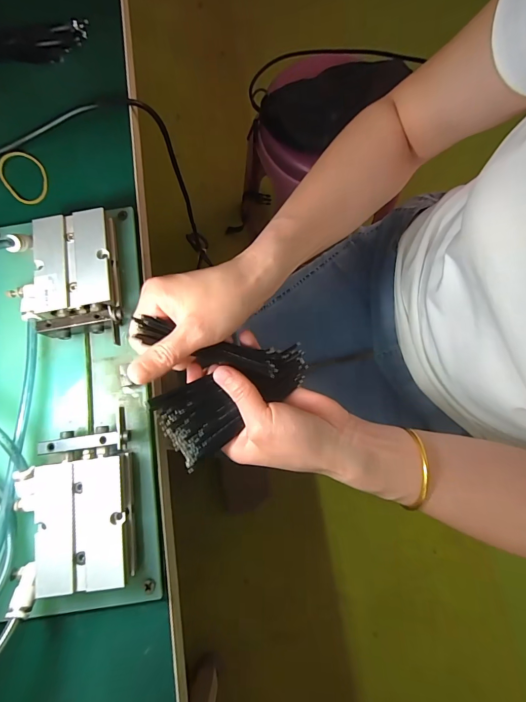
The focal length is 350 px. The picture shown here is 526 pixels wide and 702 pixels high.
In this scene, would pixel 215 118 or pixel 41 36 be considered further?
pixel 215 118

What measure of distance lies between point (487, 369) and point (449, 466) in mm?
91

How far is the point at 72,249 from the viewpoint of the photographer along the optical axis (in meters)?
0.249

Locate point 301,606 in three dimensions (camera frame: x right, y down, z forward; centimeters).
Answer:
(9.1, 60.5, 88.3)

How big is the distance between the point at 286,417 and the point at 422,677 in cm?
104.8

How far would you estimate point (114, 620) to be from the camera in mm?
232

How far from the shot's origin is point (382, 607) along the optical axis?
2.965 ft

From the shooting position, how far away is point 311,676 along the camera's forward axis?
2.907 feet

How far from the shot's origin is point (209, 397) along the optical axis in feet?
0.824

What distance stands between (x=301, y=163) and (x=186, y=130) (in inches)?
31.85

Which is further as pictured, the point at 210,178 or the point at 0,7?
the point at 210,178

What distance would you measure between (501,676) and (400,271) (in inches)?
43.22

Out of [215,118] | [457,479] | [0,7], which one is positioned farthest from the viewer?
[215,118]

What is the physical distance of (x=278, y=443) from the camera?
0.756 feet

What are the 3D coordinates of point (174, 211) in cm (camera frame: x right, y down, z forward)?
(-23.2, -36.7, 87.6)

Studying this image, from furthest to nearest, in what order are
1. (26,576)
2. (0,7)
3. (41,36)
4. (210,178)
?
1. (210,178)
2. (0,7)
3. (41,36)
4. (26,576)

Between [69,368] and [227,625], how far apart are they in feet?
2.871

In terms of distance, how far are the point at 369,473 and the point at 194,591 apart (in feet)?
2.675

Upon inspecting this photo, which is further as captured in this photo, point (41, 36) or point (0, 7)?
point (0, 7)

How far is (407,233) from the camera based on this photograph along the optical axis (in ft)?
1.270

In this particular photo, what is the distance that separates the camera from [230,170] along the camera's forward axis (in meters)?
1.014

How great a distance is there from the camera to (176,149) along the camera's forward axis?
1.162 metres

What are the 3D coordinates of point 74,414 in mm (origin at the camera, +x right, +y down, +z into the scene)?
(-135, 44, 249)
